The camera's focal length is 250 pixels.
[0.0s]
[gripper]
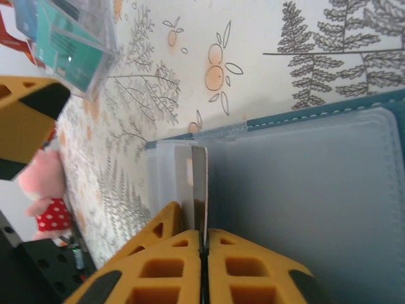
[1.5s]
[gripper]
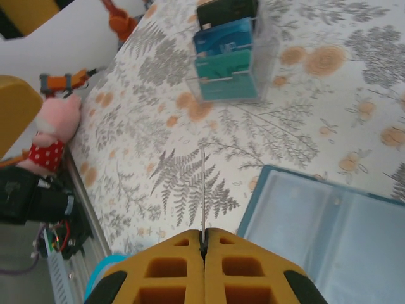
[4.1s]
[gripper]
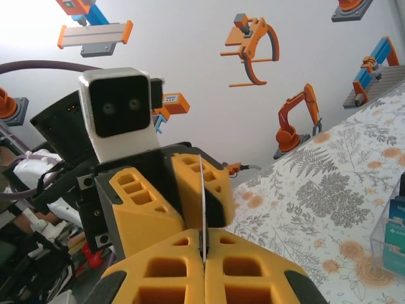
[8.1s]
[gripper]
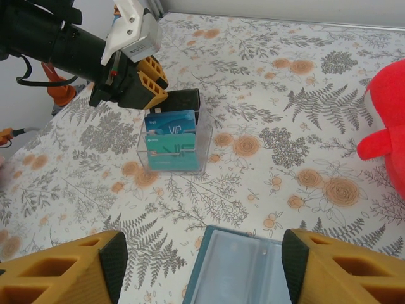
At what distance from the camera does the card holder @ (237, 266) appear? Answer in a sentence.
Seen from the camera, the card holder @ (237, 266) lies at a depth of 291 mm.
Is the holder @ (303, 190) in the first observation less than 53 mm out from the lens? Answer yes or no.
no
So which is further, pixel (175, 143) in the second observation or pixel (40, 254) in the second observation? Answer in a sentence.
Checking pixel (175, 143) in the second observation against pixel (40, 254) in the second observation, the farther from the camera turns out to be pixel (40, 254) in the second observation.
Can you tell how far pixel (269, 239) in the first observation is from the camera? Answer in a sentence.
Looking through the camera, pixel (269, 239) in the first observation is about 92 mm away.
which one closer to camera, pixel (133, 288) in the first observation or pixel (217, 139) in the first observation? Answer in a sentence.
From the camera's viewpoint, the closer of pixel (133, 288) in the first observation and pixel (217, 139) in the first observation is pixel (133, 288) in the first observation.
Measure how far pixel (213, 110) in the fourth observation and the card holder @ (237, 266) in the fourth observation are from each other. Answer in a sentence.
The distance from pixel (213, 110) in the fourth observation to the card holder @ (237, 266) in the fourth observation is 274 mm.
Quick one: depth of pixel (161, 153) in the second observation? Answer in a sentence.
As far as I can tell, pixel (161, 153) in the second observation is 389 mm from the camera.
